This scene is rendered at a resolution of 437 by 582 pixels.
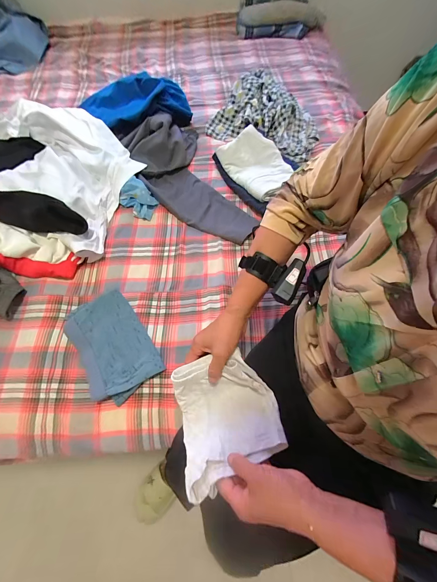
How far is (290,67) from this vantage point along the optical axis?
3.250ft

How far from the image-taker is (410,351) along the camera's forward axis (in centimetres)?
21.3

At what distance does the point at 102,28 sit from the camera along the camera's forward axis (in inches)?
46.34

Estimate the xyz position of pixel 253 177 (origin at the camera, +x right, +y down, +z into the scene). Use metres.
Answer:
(0.096, -0.309, 0.660)

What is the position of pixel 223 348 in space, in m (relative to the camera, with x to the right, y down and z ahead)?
(0.007, 0.086, 0.365)

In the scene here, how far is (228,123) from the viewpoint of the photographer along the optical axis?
835 mm

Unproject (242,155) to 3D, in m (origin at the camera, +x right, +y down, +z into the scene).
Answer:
(0.070, -0.390, 0.699)

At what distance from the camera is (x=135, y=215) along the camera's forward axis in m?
0.670

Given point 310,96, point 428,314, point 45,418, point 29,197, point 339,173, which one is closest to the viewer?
point 428,314

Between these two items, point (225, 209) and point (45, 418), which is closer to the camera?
point (45, 418)

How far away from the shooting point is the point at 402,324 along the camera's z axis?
21.1 centimetres

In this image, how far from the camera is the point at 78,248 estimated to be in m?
0.560

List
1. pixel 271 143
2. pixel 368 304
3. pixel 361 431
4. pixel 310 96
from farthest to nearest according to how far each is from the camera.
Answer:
pixel 310 96 > pixel 271 143 > pixel 361 431 > pixel 368 304

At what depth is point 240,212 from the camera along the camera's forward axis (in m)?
0.669

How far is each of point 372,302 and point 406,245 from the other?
0.195ft

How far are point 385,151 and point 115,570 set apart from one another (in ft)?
3.955

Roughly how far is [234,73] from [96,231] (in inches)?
36.27

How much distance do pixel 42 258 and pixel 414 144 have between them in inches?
27.80

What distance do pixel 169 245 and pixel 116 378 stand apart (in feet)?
1.127

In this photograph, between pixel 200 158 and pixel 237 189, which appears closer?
pixel 237 189

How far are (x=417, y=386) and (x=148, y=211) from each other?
66.6 cm

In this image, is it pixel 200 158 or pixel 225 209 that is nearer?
pixel 225 209

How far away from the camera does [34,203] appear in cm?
59.7
